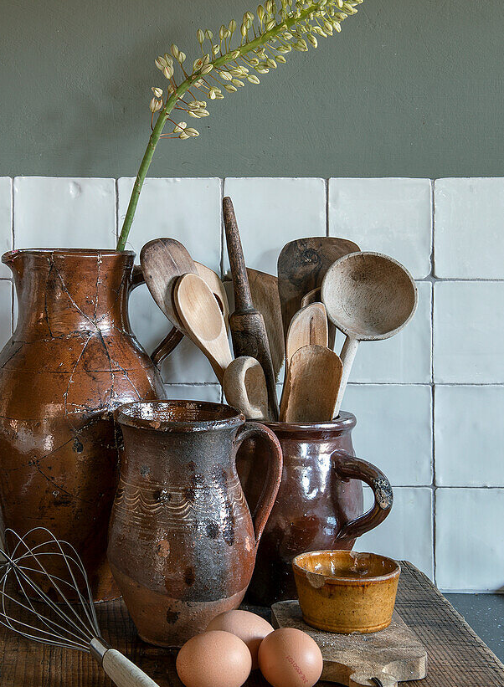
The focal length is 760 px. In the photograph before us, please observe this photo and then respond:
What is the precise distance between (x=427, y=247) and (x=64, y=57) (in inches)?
21.0

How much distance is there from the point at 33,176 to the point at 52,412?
370 mm

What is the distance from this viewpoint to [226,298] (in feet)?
3.08

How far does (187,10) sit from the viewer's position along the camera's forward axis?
96 centimetres

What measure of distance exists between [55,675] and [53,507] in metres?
0.16

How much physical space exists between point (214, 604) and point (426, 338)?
481mm

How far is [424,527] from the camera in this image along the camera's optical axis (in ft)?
3.35

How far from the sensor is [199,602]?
2.23 feet

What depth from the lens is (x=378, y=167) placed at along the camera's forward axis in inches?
39.3

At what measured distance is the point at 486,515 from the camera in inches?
40.3

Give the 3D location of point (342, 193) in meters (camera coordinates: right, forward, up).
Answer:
(0.12, 0.99, 0.20)

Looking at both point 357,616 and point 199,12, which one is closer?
point 357,616

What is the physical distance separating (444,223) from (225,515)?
52cm

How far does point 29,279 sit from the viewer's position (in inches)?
31.4

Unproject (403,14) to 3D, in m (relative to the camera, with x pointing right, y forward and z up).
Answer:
(0.20, 0.98, 0.43)

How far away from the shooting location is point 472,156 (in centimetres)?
100

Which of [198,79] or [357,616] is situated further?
[198,79]

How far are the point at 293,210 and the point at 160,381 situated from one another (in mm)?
301

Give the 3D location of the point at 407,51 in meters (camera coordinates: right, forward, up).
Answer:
(0.20, 0.99, 0.38)

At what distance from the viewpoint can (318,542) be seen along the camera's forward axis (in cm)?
80
